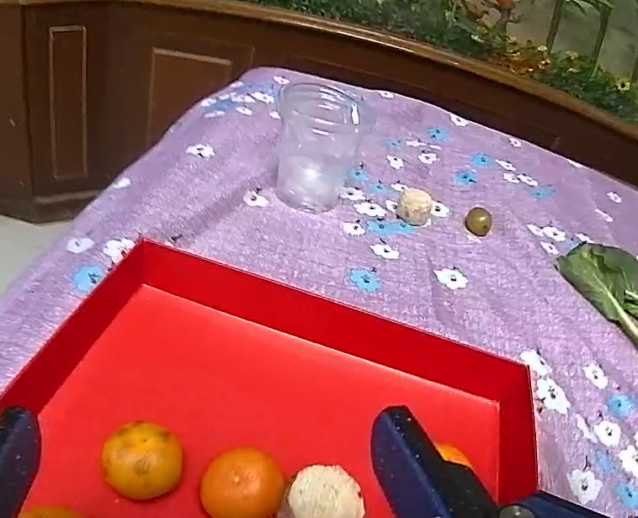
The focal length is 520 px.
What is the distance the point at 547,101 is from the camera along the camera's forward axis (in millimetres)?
1253

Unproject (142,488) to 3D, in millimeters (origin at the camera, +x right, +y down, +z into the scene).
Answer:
(-65, 90, 178)

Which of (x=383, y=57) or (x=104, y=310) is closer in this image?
(x=104, y=310)

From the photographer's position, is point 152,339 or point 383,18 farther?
point 383,18

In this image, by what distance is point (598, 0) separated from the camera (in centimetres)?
117.3

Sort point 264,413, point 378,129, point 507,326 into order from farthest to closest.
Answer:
point 378,129 > point 507,326 > point 264,413

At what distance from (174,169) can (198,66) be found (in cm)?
102.0

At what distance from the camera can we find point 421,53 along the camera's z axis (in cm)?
122.0

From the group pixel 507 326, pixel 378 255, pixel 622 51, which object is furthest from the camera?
pixel 622 51

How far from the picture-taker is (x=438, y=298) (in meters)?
0.357

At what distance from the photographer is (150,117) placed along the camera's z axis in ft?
4.563

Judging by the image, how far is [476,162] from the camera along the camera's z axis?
23.18 inches

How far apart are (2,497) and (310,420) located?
18.3cm

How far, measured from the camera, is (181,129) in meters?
0.482

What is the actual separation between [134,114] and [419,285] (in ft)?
4.173

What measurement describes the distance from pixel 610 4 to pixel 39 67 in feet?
5.298

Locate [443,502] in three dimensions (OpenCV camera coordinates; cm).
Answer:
(2.4, 4.2, 8.2)

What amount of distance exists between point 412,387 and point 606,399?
155 mm

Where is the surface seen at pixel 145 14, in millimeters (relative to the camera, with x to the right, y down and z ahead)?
(-436, -662, 1218)

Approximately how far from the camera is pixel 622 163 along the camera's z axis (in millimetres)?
1313

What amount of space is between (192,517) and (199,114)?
0.428 metres

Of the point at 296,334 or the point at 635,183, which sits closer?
the point at 296,334

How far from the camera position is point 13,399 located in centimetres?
18.2
